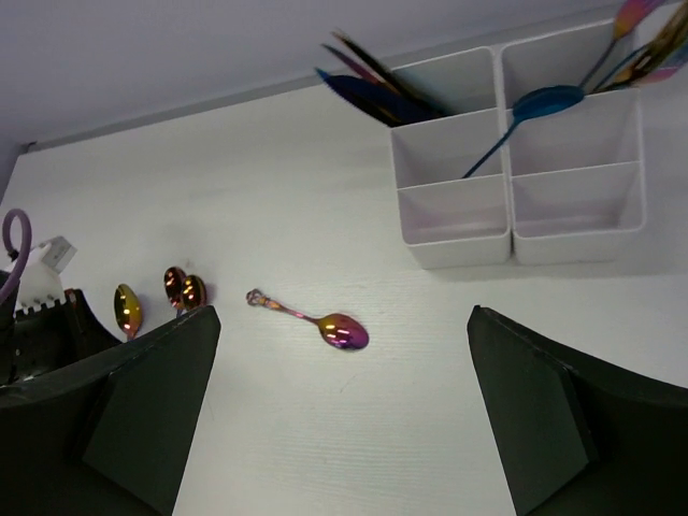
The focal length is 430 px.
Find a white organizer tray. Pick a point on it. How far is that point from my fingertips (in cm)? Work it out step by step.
Where the fingertips would meet: at (340, 315), depth ≈ 14.9 cm
White organizer tray: at (560, 192), depth ≈ 36.2 cm
Ahead = object depth − fingertip depth = 36.2 − 14.9 = 21.3 cm
Right of the fingertips ≈ 18.9 cm
Down from the fingertips ≈ -7.5 cm
Total distance = √(ahead² + right² + down²) = √(21.3² + 18.9² + (-7.5)²) = 29.4 cm
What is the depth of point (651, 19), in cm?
29.1
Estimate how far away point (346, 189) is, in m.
0.51
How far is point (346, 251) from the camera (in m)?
0.48
